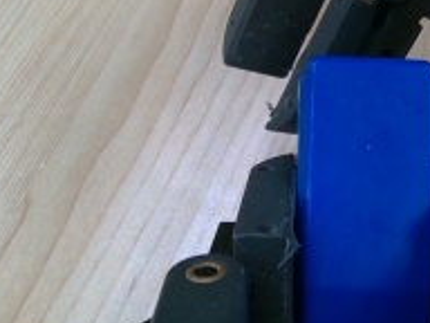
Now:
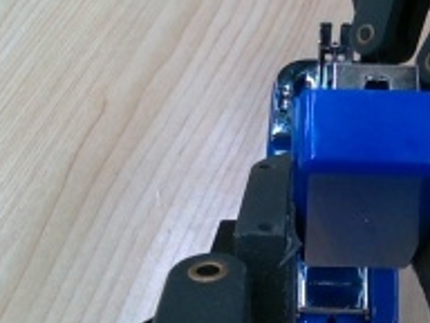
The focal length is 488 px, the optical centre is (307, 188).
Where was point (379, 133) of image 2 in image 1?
moved
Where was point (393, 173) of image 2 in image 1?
moved
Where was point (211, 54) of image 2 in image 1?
[180, 119]
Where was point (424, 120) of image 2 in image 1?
moved
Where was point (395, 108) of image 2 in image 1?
moved
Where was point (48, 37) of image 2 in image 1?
out of view
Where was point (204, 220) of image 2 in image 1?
out of view
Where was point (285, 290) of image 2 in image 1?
on the gripper
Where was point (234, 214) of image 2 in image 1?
out of view
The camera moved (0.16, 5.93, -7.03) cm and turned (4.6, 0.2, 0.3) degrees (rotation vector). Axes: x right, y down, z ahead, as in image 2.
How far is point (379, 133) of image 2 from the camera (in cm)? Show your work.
Match in image 1: it moved, so can't triangulate
Depth by eye ~ 7.2 cm
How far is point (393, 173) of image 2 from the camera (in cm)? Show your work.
Match in image 1: it moved, so can't triangulate
Depth by eye ~ 7.1 cm
